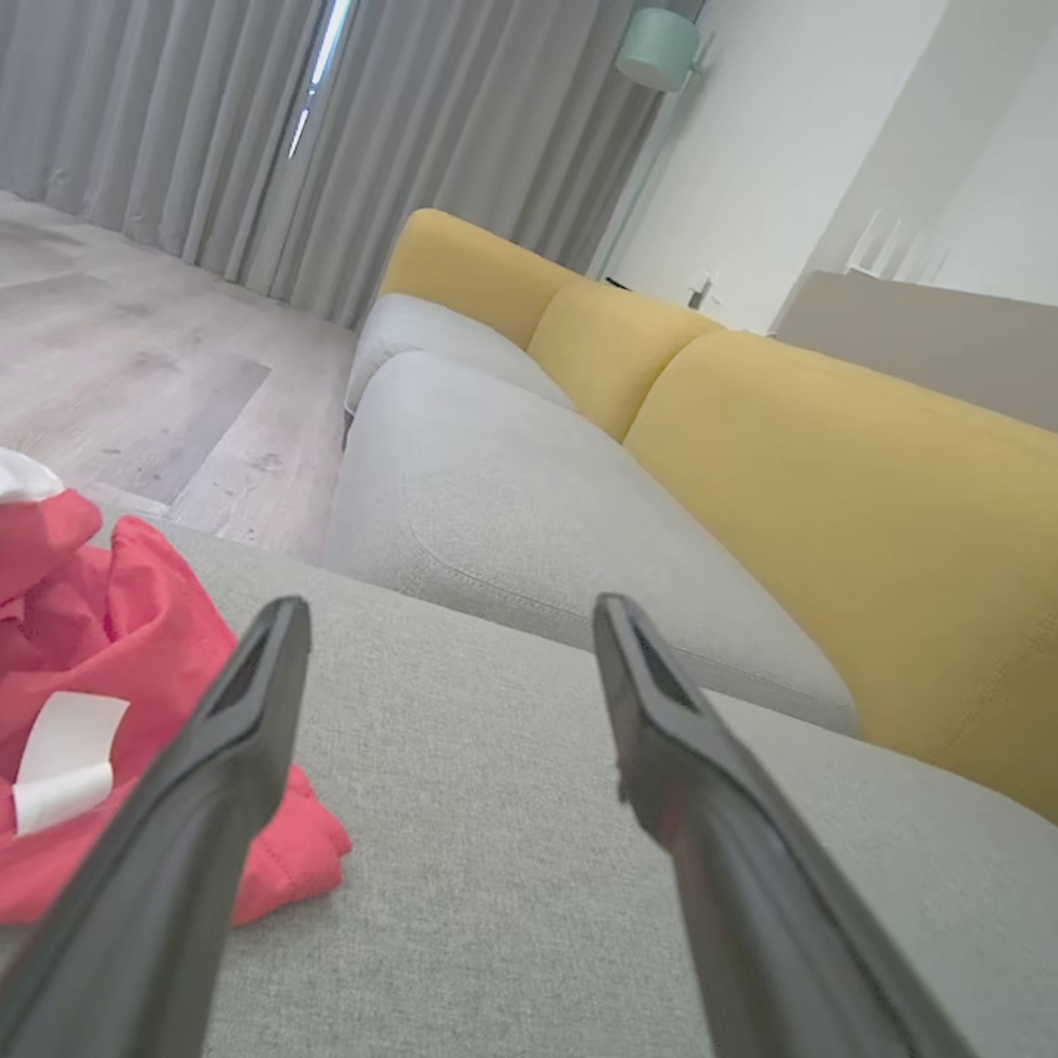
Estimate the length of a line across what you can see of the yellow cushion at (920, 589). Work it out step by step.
Physical size ≈ 40.6 cm
Edge pixels: (861, 717), (1003, 415)
Size in the image = √((1003 - 861)² + (717 - 415)²) = 334 px
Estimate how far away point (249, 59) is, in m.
3.028
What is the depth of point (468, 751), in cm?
32.6
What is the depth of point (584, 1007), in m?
0.234
